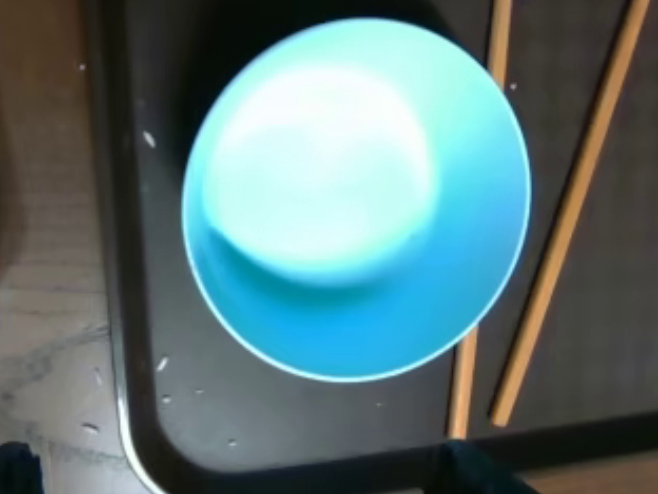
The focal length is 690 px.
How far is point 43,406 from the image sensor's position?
0.839ft

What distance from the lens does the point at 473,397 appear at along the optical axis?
31.2 cm

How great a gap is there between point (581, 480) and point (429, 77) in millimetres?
212

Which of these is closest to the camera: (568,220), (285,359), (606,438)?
(285,359)

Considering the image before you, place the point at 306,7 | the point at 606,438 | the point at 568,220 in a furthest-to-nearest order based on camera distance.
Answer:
the point at 606,438 → the point at 568,220 → the point at 306,7

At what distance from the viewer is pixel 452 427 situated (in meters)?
0.309

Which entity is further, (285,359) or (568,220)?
(568,220)

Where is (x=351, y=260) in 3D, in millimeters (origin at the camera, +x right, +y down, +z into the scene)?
(7, 5, 274)

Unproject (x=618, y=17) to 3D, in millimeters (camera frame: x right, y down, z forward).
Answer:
(117, -94, 298)

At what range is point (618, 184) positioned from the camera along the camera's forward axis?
314 mm

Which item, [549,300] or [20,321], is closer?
[20,321]

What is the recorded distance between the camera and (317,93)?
0.838 feet

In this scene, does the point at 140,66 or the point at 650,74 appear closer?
the point at 140,66

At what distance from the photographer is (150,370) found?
26.3 cm

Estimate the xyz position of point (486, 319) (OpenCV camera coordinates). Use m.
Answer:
(0.065, 0.031, 0.307)

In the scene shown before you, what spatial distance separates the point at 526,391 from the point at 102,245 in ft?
0.644

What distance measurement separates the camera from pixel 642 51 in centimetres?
30.5

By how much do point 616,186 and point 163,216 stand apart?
0.195 metres

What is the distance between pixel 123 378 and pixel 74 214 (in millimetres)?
66

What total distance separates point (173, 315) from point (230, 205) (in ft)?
0.160

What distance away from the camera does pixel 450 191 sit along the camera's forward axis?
0.269 m

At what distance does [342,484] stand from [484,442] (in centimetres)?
6.8

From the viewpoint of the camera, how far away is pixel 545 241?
308 mm
